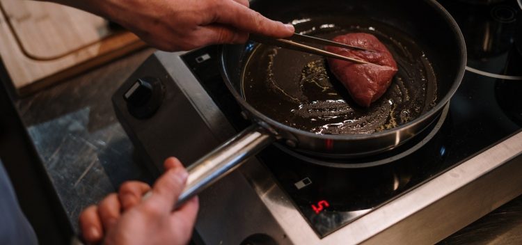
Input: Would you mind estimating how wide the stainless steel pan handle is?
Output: It measures about 2.6 centimeters.
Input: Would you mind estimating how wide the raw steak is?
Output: It measures about 8.1 centimeters.
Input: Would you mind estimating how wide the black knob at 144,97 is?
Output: It measures about 5.2 centimeters.
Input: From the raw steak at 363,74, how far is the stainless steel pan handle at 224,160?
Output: About 22.0 centimeters apart.
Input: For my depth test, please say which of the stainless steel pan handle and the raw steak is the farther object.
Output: The raw steak is the farther one.
